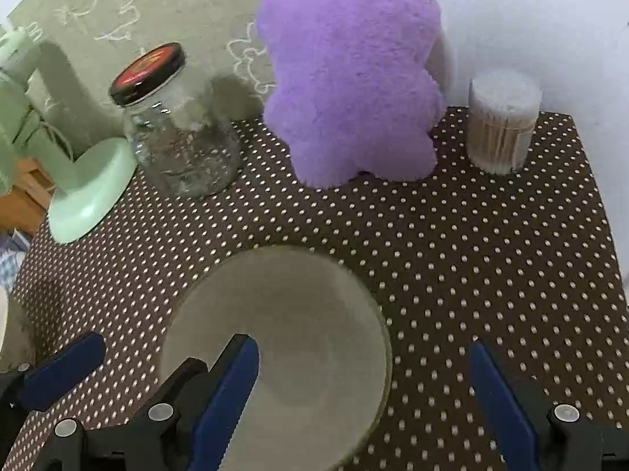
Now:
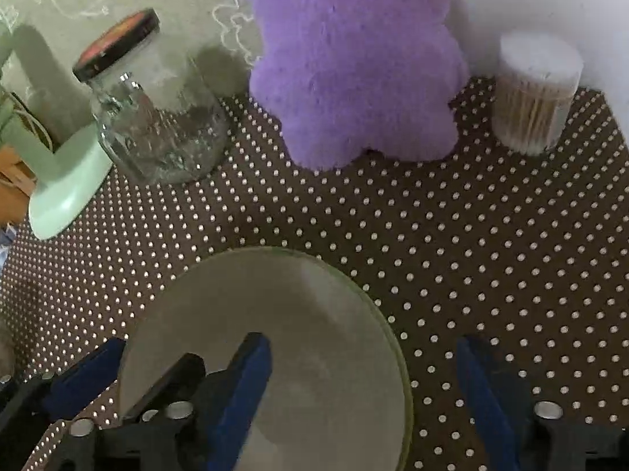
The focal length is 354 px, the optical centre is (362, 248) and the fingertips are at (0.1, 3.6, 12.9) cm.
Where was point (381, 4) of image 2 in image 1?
[373, 53]
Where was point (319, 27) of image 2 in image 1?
[323, 71]
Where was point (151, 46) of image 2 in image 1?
[178, 78]
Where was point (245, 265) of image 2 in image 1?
[261, 265]
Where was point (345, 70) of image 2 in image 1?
[344, 106]
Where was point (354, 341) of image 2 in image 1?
[352, 324]
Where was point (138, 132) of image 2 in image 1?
[164, 151]
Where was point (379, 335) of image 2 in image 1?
[373, 320]
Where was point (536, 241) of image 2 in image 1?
[500, 246]
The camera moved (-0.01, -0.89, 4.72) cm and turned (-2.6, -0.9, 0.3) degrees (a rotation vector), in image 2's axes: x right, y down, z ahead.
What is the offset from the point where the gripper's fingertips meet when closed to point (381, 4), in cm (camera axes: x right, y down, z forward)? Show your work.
Same point in image 1: (373, 53)
Lens distortion: too large to triangulate
Depth by eye ≈ 15.1 cm
Right of the camera ≈ 1.0 cm
Down from the camera ≈ -12.6 cm
From the fingertips = (right, down, depth) − fingertips = (1.0, -12.6, 15.1) − (0.1, 3.6, 12.9) = (0.9, -16.2, 2.2) cm
Is that point where the fingertips would close? no
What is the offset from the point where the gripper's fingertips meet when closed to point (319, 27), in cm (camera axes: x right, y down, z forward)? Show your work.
Same point in image 1: (323, 71)
Lens distortion: too large to triangulate
Depth by eye ≈ 16.0 cm
Right of the camera ≈ -2.2 cm
Down from the camera ≈ -11.7 cm
From the fingertips = (right, down, depth) − fingertips = (-2.2, -11.7, 16.0) − (0.1, 3.6, 12.9) = (-2.3, -15.3, 3.1) cm
Is that point where the fingertips would close? no
